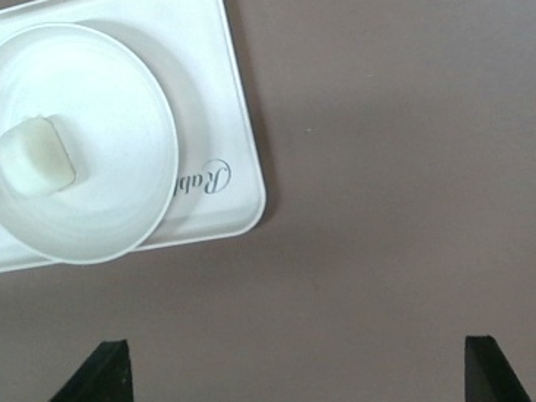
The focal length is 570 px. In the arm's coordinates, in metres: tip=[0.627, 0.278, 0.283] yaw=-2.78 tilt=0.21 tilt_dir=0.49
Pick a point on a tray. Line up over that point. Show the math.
Tray: pixel (223, 81)
Spot straight below the gripper: (393, 167)
Gap right in the image ≈ -0.133 m
Gap up in the image ≈ 0.067 m
Image right, in the arm's axes = (cos(yaw), sin(yaw)) = (cos(-2.78), sin(-2.78)) = (-0.935, -0.354)
Image up, in the arm's axes = (-sin(yaw), cos(yaw)) = (0.354, -0.935)
Move = gap right × image right + gap up × image up = -0.133 × (-0.935, -0.354) + 0.067 × (0.354, -0.935) = (0.148, -0.016) m
Target = tip + move = (0.627, 0.278) + (0.148, -0.016) = (0.775, 0.262) m
Length of the move = √(0.148² + (-0.016)²) = 0.149 m
Already lined up (within 0.02 m)? 0.149 ≥ 0.02, so no
